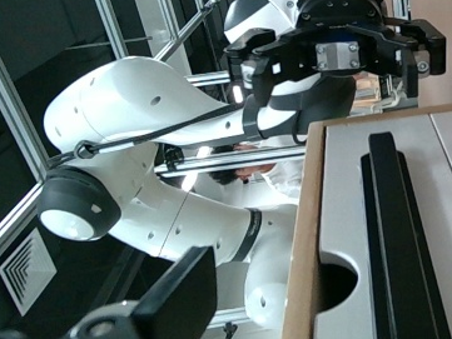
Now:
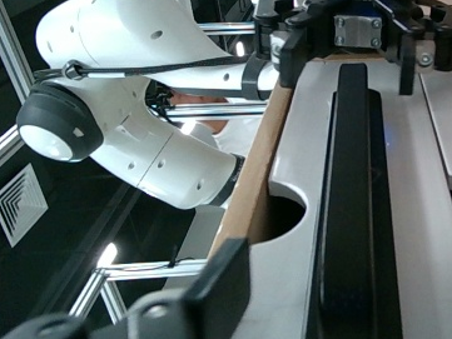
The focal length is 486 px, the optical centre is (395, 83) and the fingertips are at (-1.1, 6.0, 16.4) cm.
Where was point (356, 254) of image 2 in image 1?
[417, 318]
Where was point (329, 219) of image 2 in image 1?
[388, 288]
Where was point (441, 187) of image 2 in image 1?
out of view
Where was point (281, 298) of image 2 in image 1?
out of view
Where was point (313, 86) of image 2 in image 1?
[341, 151]
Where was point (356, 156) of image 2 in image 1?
[401, 223]
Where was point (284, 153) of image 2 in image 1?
[326, 220]
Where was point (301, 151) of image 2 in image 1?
[341, 217]
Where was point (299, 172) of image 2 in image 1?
[344, 237]
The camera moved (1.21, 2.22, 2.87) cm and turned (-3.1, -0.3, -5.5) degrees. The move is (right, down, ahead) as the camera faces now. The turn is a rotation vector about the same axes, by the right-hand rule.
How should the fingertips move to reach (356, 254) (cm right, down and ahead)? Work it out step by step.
In image 1: (417, 318)
Lens distortion: small
With the camera's turn undone = (417, 318) rotated by (3.1, 0.3, 5.5) degrees = (398, 288)
Disparity in x = 398 − 356 = 42 px
Pixels from centre = 398 − 395 = 3 px
Depth = (focal length × move right − pixels from centre × move ahead) ÷ disparity = (486 × 1.21 − 3 × 2.87) ÷ 42 = (588.06 − 8.61) ÷ 42 = 579.45 ÷ 42 = 13.8 cm
Right of the camera = (x − centre x) × depth ÷ focal length = (356 − 395) × 13.8 ÷ 486 = -1.1 cm
Down from the camera = (y − centre y) × depth ÷ focal length = (254 − 83) × 13.8 ÷ 486 = 4.9 cm
From the fingertips = (right, down, depth) − fingertips = (-1.1, 4.9, 13.8) − (-1.1, 6.0, 16.4) = (0.0, -1.1, -2.6) cm
Between the fingers? maybe
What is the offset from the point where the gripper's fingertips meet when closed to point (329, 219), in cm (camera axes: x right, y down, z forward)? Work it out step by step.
In image 1: (388, 288)
Lens distortion: small
With the camera's turn undone = (388, 288) rotated by (3.1, 0.3, 5.5) degrees = (373, 256)
Disparity in x = 373 − 329 = 44 px
Pixels from centre = 373 − 395 = -22 px
Depth = (focal length × move right − pixels from centre × move ahead) ÷ disparity = (486 × 1.21 − (-22) × 2.87) ÷ 44 = (588.06 − (-63.14)) ÷ 44 = 651.2 ÷ 44 = 14.8 cm
Right of the camera = (x − centre x) × depth ÷ focal length = (329 − 395) × 14.8 ÷ 486 = -2.0 cm
Down from the camera = (y − centre y) × depth ÷ focal length = (219 − 83) × 14.8 ÷ 486 = 4.1 cm
From the fingertips = (right, down, depth) − fingertips = (-2.0, 4.1, 14.8) − (-1.1, 6.0, 16.4) = (-0.9, -1.9, -1.6) cm
Between the fingers? no
